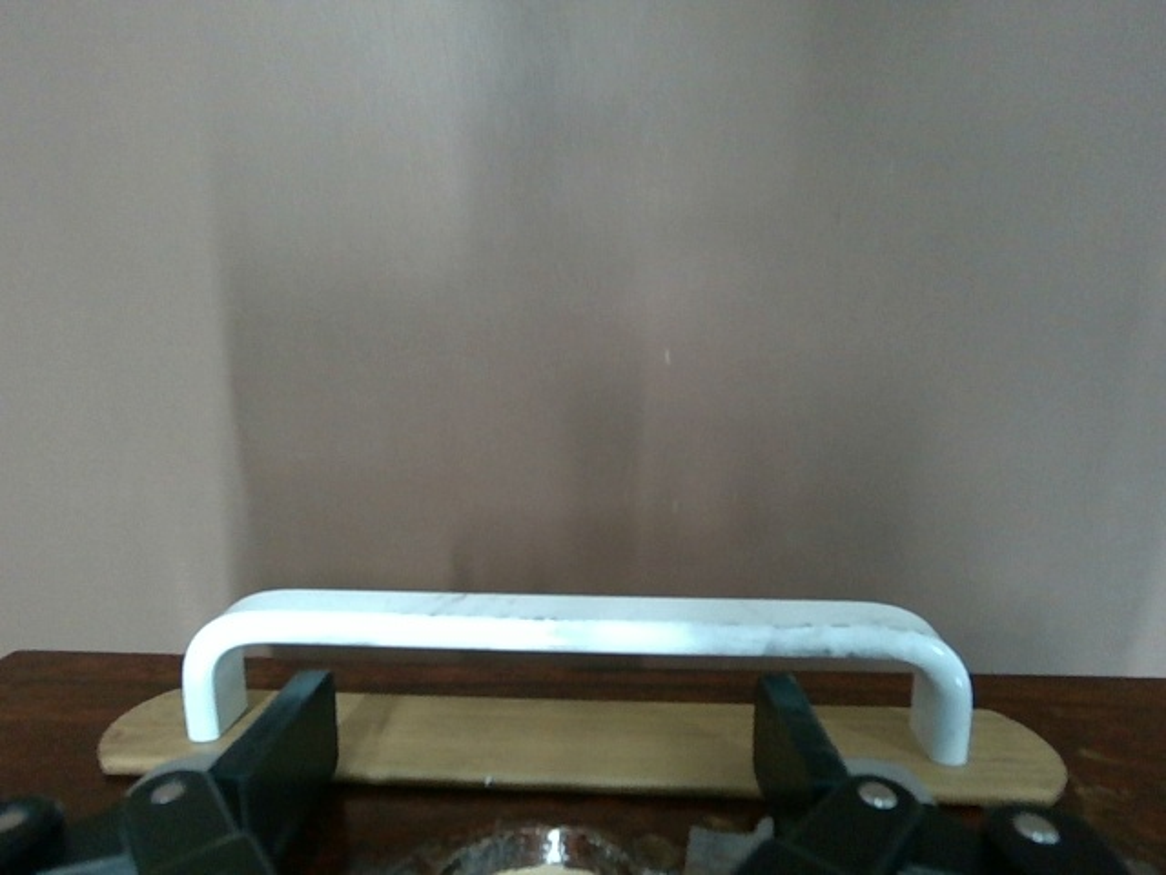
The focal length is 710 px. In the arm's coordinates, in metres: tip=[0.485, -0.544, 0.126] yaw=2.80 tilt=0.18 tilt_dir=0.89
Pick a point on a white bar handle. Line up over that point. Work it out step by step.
White bar handle: at (347, 618)
Spot straight below the gripper: (583, 510)
Offset right in the picture ~ -0.043 m
Offset up in the picture ~ 0.026 m, ignoring height (the point only appears below the landing spot because of the viewpoint)
Picture right, in the arm's axes = (cos(yaw), sin(yaw)) = (cos(2.80), sin(2.80)) = (-0.942, 0.335)
Picture up, in the arm's axes = (-sin(yaw), cos(yaw)) = (-0.335, -0.942)
Move = offset right * picture right + offset up * picture up = -0.043 * (-0.942, 0.335) + 0.026 * (-0.335, -0.942) = (0.032, -0.039) m
Target = tip + move = (0.485, -0.544) + (0.032, -0.039) = (0.517, -0.583) m
Length of the move = sqrt(0.032**2 + (-0.039)**2) = 0.050 m
Lined up before moving (within 0.02 m)? 0.050 >= 0.02, so no
